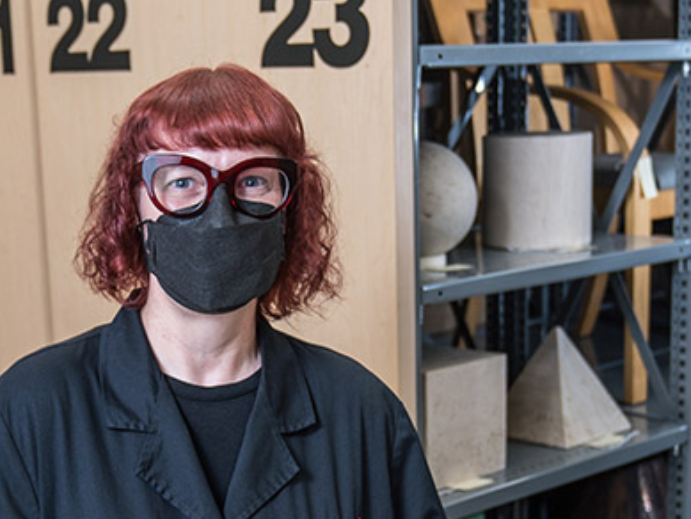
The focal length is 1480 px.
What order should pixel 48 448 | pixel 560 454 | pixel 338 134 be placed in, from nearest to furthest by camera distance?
pixel 48 448 < pixel 338 134 < pixel 560 454

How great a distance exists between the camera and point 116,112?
2.72 meters

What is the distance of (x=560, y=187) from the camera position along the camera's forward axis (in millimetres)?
2844

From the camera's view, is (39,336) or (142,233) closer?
(142,233)

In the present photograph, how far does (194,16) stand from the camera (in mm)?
2549

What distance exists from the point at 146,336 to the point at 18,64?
1.52 meters

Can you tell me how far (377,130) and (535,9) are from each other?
1.47 metres

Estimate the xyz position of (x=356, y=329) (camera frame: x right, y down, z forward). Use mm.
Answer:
(17, 116, 2431)

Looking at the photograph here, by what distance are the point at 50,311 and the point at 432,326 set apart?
110 cm

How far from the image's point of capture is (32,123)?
2.95m

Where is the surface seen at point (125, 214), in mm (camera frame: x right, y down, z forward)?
(-236, -48, 1588)

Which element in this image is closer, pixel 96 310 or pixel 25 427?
pixel 25 427

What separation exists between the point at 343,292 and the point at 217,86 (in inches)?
36.9

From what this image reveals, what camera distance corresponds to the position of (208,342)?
1.56 m

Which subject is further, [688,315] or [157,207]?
[688,315]

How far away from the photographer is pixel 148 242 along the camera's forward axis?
1.55 metres

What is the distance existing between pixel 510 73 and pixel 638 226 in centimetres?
47

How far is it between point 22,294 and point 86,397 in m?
1.57

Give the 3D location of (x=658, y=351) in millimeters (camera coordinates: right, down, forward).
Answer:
(834, 247, 3985)

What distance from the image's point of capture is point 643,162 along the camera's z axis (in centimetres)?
312

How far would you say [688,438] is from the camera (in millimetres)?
3000

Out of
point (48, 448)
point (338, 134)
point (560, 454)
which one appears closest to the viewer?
point (48, 448)

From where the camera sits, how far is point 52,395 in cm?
151
